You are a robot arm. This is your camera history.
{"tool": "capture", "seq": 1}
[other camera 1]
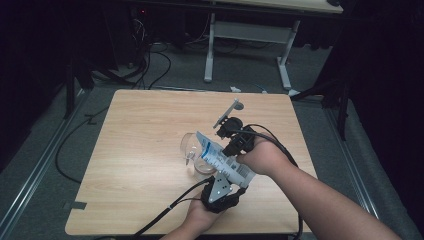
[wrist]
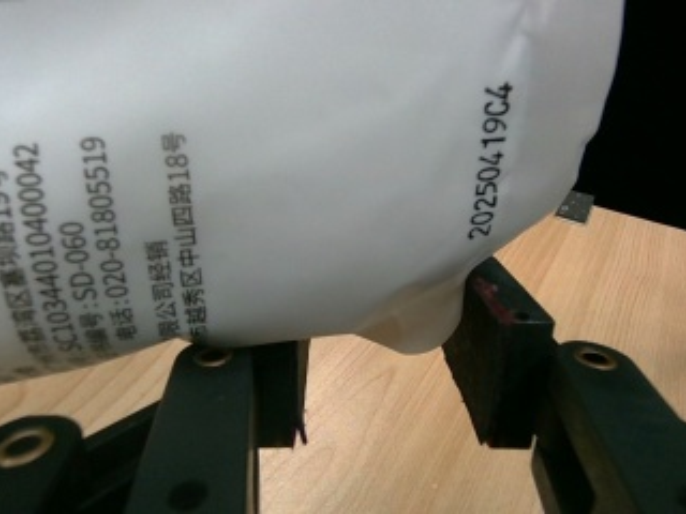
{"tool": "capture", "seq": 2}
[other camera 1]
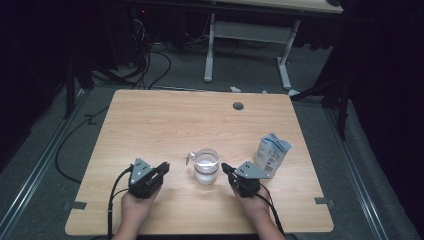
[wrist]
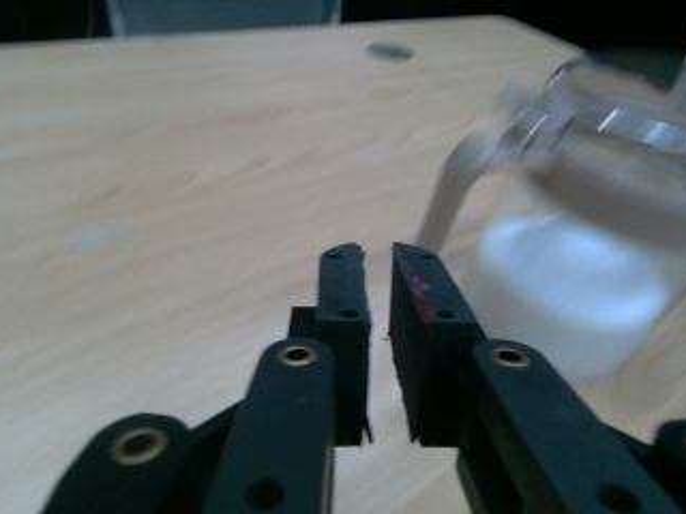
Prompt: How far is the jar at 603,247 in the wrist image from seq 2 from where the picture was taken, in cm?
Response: 15.5 cm

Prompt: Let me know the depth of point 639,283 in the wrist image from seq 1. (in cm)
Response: 27.9 cm

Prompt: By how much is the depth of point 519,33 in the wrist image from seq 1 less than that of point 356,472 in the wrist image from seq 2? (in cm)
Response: 10.4 cm

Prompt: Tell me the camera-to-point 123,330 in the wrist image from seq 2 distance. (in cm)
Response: 18.9 cm

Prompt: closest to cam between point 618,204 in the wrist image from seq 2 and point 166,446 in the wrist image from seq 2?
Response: Point 166,446 in the wrist image from seq 2

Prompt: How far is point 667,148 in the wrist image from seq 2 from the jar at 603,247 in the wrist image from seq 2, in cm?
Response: 3.7 cm

